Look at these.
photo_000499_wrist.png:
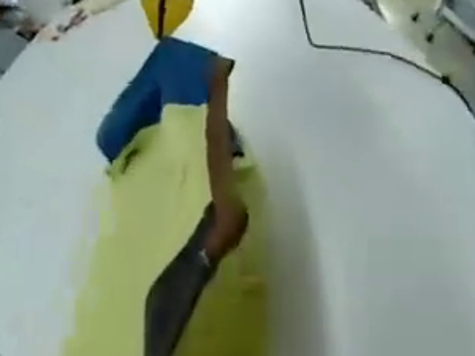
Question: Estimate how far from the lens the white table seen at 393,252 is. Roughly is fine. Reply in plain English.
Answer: The white table seen at 393,252 lies at roughly 11 inches from the camera.

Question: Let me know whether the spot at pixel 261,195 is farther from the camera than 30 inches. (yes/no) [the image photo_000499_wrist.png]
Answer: no

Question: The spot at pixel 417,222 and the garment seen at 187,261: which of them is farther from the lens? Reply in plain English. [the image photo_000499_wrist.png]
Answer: Depth comparison of the spot at pixel 417,222 and the garment seen at 187,261: the farther is the spot at pixel 417,222.

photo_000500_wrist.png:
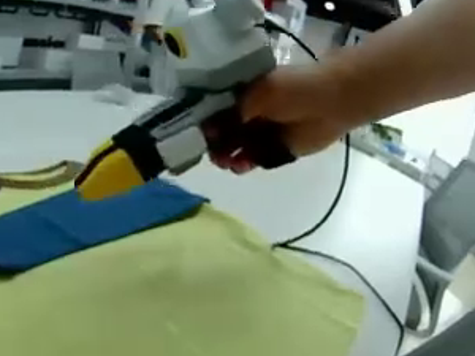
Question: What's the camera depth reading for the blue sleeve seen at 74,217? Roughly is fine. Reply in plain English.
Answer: From the viewpoint of this photo, the blue sleeve seen at 74,217 is 13 inches away.

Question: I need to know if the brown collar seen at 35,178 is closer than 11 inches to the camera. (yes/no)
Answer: no

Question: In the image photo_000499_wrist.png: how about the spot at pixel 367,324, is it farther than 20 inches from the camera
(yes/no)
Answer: no

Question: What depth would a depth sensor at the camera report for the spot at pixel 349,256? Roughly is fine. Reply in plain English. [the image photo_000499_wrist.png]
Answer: The spot at pixel 349,256 sits 11 inches from the camera.

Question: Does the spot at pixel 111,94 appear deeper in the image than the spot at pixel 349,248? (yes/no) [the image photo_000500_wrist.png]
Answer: yes

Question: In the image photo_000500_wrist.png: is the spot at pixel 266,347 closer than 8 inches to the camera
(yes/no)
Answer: no

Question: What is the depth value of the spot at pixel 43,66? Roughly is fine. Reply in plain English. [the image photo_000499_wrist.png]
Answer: The spot at pixel 43,66 sits 36 inches from the camera.

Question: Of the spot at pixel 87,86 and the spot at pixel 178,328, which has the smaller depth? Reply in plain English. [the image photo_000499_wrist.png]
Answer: Of the two, the spot at pixel 87,86 and the spot at pixel 178,328, the one nearest the camera is the spot at pixel 178,328.

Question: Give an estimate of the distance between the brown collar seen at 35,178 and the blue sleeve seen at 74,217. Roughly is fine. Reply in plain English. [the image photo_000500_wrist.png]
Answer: The direct distance between the brown collar seen at 35,178 and the blue sleeve seen at 74,217 works out to 4 inches.

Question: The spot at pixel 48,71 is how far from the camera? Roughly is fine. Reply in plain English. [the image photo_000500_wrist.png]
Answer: Relative to the camera, the spot at pixel 48,71 sits at a depth of 79 inches.

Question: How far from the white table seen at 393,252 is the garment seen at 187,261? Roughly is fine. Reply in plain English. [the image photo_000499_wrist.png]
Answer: The segment joining the garment seen at 187,261 and the white table seen at 393,252 has a length of 8 inches.

